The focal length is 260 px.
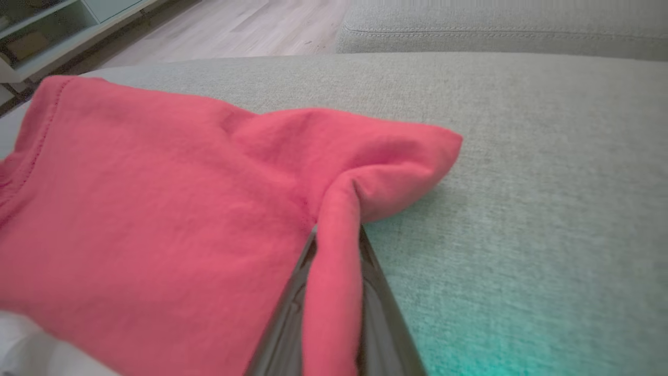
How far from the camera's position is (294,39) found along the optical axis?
1221 mm

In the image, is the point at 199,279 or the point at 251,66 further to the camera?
the point at 251,66

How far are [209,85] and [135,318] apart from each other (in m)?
0.204

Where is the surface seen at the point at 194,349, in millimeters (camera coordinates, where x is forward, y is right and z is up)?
(87, -48, -48)

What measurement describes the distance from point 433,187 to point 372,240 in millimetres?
34

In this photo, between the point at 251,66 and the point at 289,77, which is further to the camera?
the point at 251,66

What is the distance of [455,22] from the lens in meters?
0.324

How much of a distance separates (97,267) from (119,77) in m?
0.314

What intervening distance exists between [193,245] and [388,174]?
3.18 inches

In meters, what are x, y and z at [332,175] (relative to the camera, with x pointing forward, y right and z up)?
(0.104, -0.001, 0.013)

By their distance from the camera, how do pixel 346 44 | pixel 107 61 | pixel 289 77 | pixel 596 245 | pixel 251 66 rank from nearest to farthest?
1. pixel 596 245
2. pixel 289 77
3. pixel 251 66
4. pixel 346 44
5. pixel 107 61

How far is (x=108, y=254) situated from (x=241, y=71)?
200 mm

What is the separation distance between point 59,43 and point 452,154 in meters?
2.262

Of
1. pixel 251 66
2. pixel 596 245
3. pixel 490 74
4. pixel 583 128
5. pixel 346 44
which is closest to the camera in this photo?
pixel 596 245

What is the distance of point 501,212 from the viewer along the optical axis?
0.103m

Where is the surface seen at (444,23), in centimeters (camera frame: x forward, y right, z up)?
(32.9, 14.4, 24.3)

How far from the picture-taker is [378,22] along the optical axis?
1.183ft

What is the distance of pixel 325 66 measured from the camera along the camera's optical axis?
8.67 inches

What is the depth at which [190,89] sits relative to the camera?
22.7 centimetres

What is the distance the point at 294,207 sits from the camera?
4.27 inches

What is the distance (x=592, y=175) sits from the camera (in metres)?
0.108

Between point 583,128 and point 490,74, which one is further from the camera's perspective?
point 490,74

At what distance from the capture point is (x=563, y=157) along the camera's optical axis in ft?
0.379
